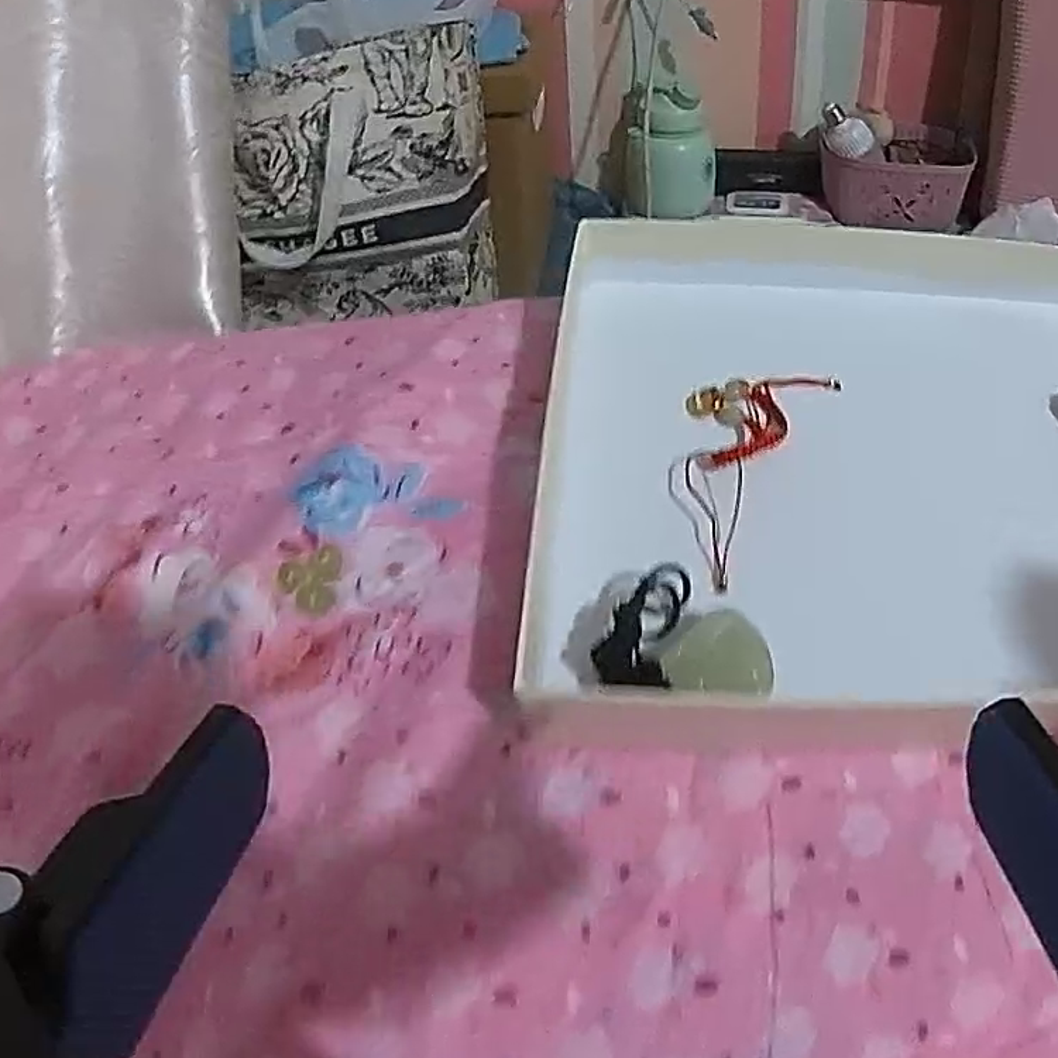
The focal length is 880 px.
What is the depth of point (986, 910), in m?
0.207
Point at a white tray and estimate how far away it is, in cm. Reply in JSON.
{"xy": [937, 556], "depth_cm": 29.5}
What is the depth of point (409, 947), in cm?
20.5
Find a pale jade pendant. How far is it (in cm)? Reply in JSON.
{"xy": [718, 652], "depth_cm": 25.8}
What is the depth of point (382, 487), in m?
0.311
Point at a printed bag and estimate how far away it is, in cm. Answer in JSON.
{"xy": [357, 141], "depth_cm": 64.6}
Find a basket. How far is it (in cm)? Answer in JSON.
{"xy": [875, 193], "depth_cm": 102.3}
